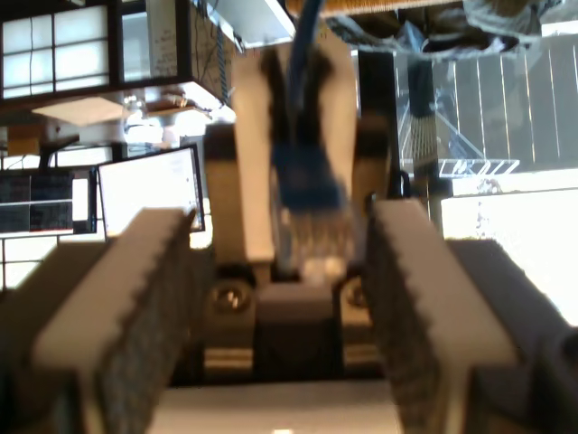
<question>Which of the spot at x=409, y=138 and the spot at x=56, y=200 is at the greater distance from the camera?</question>
<answer>From the camera's viewpoint, the farther of the spot at x=409, y=138 and the spot at x=56, y=200 is the spot at x=409, y=138.</answer>
<question>Depth of the spot at x=136, y=287 from the viewer?</question>
<answer>The z-distance from the camera to the spot at x=136, y=287 is 0.07 m.</answer>
<question>Does the camera see the spot at x=511, y=233 at a greater distance than the spot at x=256, y=30? Yes or no?</question>
<answer>yes</answer>
<question>Check which of the spot at x=553, y=80 and the spot at x=266, y=29 is farther from the camera.</question>
<answer>Of the spot at x=553, y=80 and the spot at x=266, y=29, the camera is farther from the spot at x=553, y=80.</answer>
<question>In three-dimensional space, how far apart are the spot at x=56, y=200 and the spot at x=136, y=287?</question>
<answer>The spot at x=136, y=287 lies at a distance from the spot at x=56, y=200 of about 2.41 m.</answer>
